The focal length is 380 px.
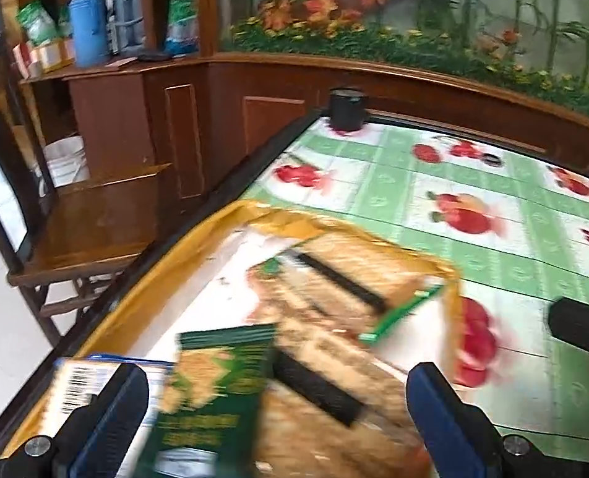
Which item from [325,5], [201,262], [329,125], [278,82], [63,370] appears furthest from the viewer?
[278,82]

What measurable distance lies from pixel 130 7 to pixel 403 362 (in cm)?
158.1

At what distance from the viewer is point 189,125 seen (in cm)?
138.0

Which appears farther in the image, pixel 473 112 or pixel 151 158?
pixel 151 158

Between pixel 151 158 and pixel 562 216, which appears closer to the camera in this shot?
pixel 562 216

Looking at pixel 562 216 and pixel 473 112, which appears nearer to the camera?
pixel 562 216

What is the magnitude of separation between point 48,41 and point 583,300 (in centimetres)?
197.9

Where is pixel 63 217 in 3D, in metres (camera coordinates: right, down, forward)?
(-0.598, -0.065, 0.862)

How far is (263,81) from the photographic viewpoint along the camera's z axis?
1.274 meters

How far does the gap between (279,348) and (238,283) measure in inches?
4.70

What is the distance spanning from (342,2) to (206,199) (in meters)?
1.044

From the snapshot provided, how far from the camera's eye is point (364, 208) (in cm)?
39.1

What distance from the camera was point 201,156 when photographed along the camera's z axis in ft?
4.831

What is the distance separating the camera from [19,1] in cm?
118.4

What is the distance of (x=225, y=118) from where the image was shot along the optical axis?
139.4 centimetres

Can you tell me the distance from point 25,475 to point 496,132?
4.478 ft

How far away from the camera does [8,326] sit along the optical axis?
112.4cm

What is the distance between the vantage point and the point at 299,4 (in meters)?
1.129

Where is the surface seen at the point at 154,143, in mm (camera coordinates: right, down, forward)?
(-533, -372, 1367)

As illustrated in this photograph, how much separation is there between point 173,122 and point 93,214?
24.24 inches

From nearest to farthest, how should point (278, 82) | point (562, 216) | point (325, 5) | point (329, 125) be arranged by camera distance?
point (562, 216), point (329, 125), point (325, 5), point (278, 82)

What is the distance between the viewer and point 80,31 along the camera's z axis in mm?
1202

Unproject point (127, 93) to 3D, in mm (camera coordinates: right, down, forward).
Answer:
(-611, -551, 1253)
